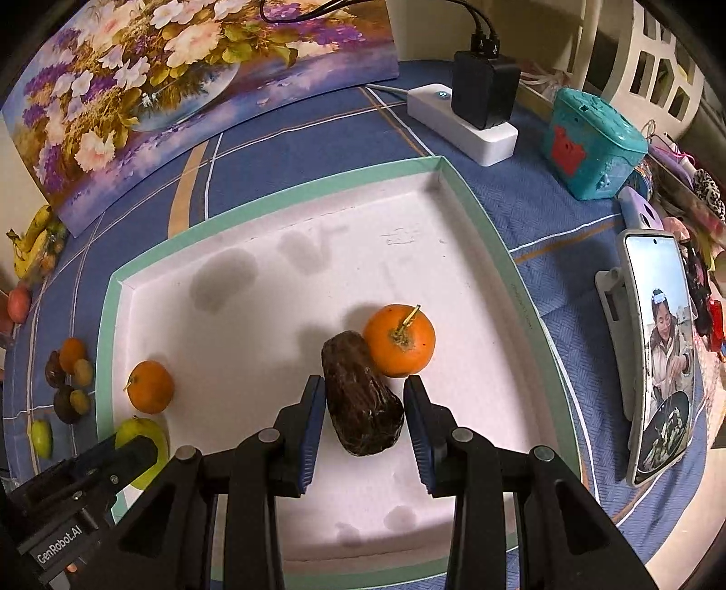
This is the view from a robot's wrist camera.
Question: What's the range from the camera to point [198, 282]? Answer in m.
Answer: Depth: 0.186 metres.

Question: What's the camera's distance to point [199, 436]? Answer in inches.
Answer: 5.7 inches or so.

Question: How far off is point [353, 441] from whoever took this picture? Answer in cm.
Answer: Around 10.3 centimetres.

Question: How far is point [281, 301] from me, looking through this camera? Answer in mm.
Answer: Its depth is about 171 millimetres.

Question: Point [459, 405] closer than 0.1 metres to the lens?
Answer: No

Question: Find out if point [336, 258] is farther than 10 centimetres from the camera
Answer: Yes

